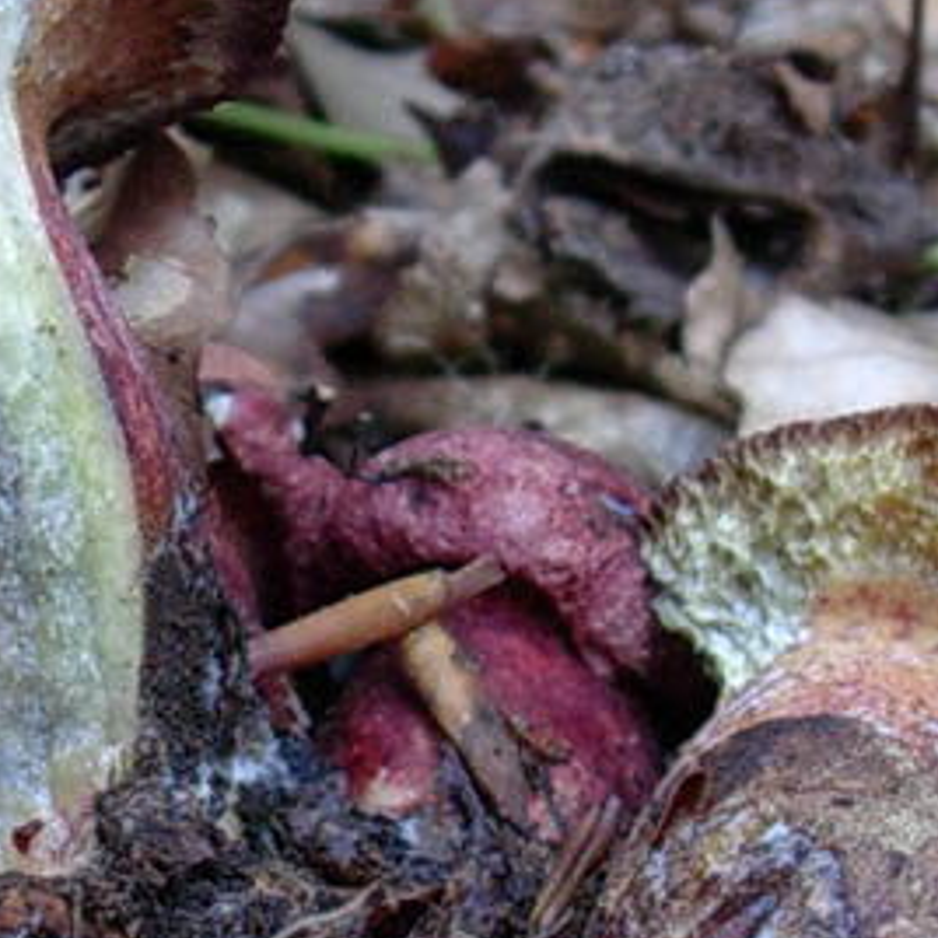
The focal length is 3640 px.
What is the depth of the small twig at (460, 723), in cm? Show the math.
Edges: (412, 630), (535, 826)
Actual size ≈ 2.6 cm
Size in pixels = √((535 - 412)² + (826 - 630)²) = 231 px
Depth = focal length × actual size / size in pixels = 3640 × 2.6 / 231 = 41.0 cm
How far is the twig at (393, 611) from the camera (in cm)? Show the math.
Edges: (250, 665), (504, 570)
Actual size ≈ 3.0 cm
Size in pixels = √((504 - 250)² + (665 - 570)²) = 271 px
Depth = focal length × actual size / size in pixels = 3640 × 3.0 / 271 = 40.3 cm
